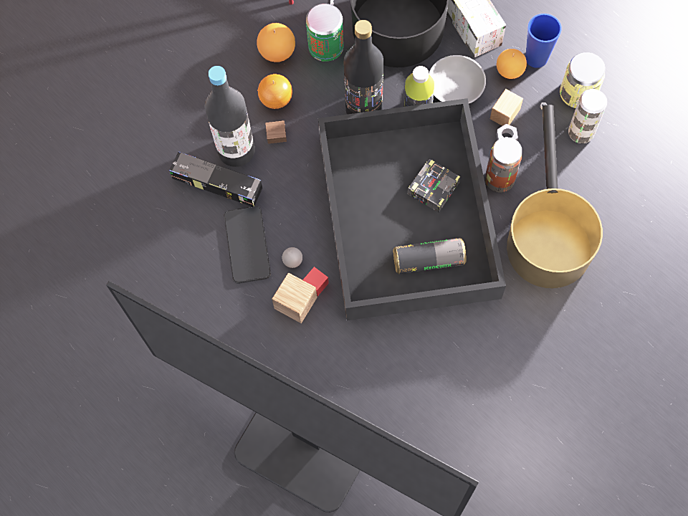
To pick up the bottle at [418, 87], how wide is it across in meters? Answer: 0.06 m
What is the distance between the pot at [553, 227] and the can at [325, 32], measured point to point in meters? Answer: 0.60 m
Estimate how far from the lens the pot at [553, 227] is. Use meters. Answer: 2.13 m
